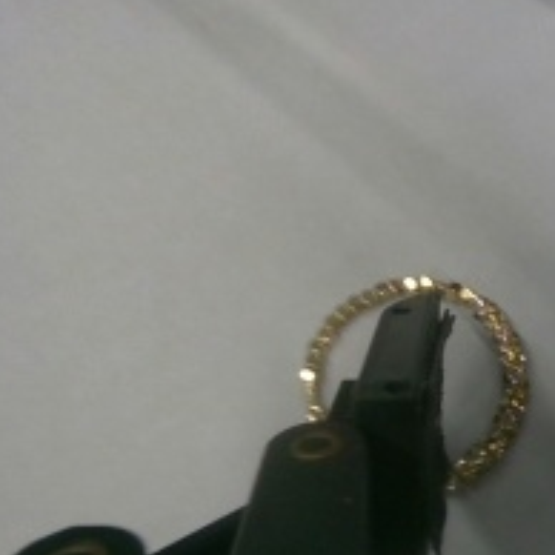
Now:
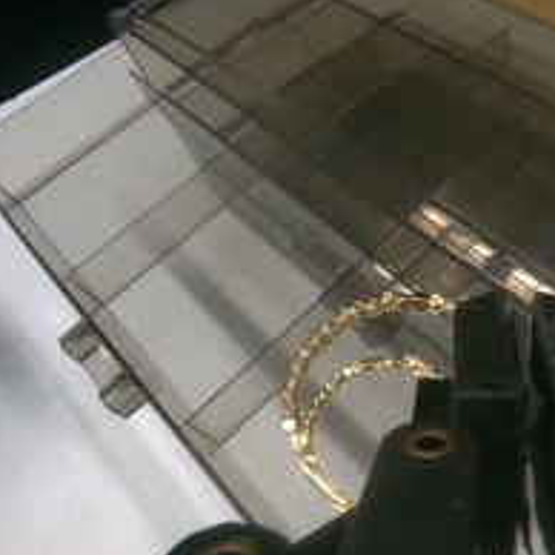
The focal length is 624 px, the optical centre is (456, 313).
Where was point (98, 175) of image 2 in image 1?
out of view
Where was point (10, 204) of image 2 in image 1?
out of view
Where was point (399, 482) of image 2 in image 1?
on the gripper
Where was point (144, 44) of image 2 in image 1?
out of view
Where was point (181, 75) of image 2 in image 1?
out of view
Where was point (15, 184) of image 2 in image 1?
out of view
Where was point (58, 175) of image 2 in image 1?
out of view
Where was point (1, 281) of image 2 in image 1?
out of view
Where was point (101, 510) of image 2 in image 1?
out of view
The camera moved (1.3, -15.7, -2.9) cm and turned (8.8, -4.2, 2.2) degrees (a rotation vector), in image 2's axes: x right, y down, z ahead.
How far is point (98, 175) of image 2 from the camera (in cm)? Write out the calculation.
Same point in image 1: out of view, so can't triangulate
Estimated depth ≈ 24.7 cm
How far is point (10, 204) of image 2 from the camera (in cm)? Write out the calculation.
Same point in image 1: out of view, so can't triangulate
Estimated depth ≈ 21.2 cm
